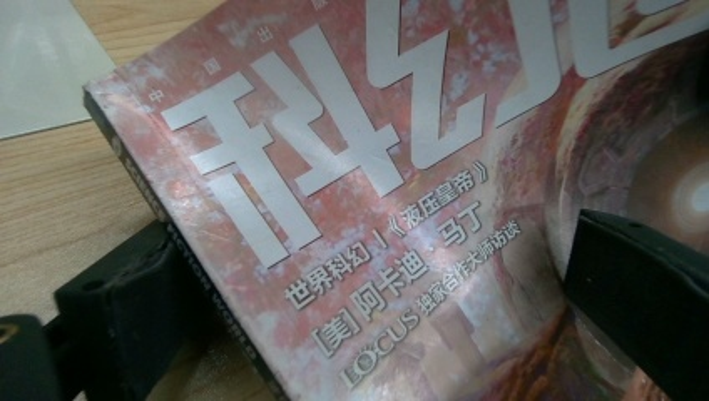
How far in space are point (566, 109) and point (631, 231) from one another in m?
0.031

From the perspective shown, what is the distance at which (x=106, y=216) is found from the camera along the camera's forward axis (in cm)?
9.6

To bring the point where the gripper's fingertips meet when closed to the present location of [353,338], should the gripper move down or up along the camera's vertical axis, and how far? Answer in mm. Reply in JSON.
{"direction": "down", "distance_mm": 18}

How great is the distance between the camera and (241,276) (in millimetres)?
65

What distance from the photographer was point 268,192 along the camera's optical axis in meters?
0.073

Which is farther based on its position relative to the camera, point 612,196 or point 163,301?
point 612,196

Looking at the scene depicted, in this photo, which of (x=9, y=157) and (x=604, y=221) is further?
(x=9, y=157)

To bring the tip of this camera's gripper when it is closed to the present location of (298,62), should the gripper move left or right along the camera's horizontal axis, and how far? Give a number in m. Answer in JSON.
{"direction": "left", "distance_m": 0.022}

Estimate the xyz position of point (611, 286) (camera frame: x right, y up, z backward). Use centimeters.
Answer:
(5.2, -1.7, -7.3)

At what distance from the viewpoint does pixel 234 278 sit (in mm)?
65

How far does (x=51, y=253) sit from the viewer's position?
8.7 cm

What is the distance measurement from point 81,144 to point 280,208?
0.248 feet

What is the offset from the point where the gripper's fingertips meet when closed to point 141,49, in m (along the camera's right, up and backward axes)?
(-0.090, 0.065, -0.022)

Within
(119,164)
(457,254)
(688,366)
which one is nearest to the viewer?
(688,366)

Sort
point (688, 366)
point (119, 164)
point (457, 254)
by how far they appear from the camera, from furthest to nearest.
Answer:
point (119, 164), point (457, 254), point (688, 366)

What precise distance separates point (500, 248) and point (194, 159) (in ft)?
0.231

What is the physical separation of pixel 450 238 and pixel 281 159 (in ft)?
0.137

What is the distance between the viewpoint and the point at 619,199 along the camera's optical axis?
0.091 meters

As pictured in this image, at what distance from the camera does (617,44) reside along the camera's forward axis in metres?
0.080

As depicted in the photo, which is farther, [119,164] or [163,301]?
[119,164]

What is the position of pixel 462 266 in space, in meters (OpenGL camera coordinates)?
(0.024, -0.015, -0.082)

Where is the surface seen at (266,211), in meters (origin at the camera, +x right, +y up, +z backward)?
(-0.017, -0.002, -0.072)

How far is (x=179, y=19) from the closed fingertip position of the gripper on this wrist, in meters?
0.126

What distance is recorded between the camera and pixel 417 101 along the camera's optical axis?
0.085 m

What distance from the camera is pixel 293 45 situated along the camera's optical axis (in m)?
0.080

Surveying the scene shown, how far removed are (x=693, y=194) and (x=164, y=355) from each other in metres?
0.125
